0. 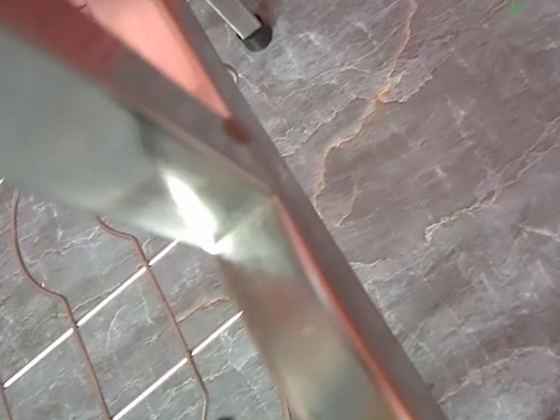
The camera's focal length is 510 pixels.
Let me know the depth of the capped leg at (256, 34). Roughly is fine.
267 millimeters.
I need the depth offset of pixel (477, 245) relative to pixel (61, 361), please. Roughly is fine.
-82 millimeters.
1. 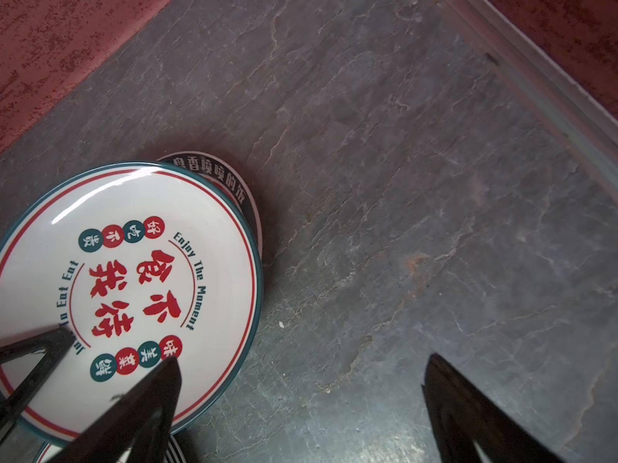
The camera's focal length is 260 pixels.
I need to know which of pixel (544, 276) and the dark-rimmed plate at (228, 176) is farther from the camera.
The dark-rimmed plate at (228, 176).
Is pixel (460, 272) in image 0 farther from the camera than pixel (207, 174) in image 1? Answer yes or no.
No.
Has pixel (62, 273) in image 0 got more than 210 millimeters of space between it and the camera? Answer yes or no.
Yes.
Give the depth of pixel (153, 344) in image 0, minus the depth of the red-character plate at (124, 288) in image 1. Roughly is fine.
48 millimeters.
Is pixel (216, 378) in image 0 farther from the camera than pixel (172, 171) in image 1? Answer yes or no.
Yes.
